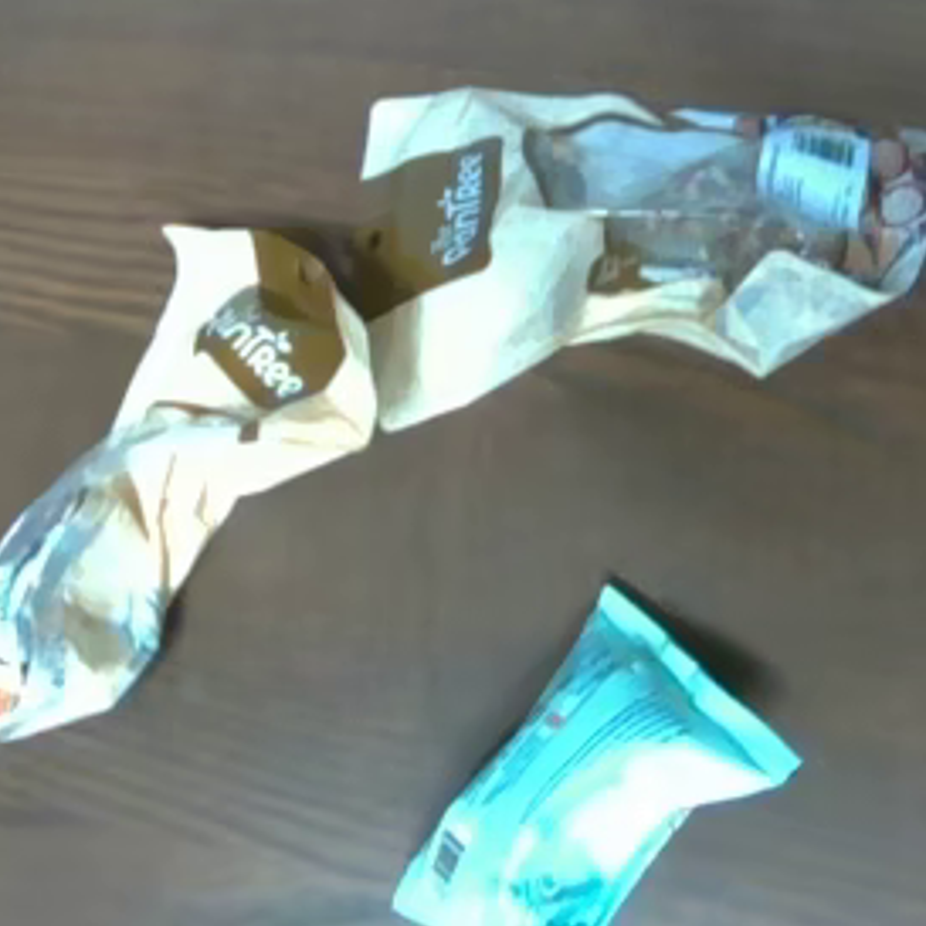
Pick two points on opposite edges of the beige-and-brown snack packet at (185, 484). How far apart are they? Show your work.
Actual span ≈ 18.6 cm
Edges: (55, 725), (311, 254)
Span in pixels = sqrt((311 - 55)^2 + (725 - 254)^2) = 536 px
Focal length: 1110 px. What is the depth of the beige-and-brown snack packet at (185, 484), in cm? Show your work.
Depth = focal length * actual span / span in pixels = 1110 * 18.6 / 536 = 38.5 cm
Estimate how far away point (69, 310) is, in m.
0.47
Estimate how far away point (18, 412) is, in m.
0.45
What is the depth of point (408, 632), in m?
0.40
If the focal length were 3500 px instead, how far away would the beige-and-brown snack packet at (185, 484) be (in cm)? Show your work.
Depth = focal length * actual span / span in pixels = 3500 * 18.6 / 536 = 121.5 cm
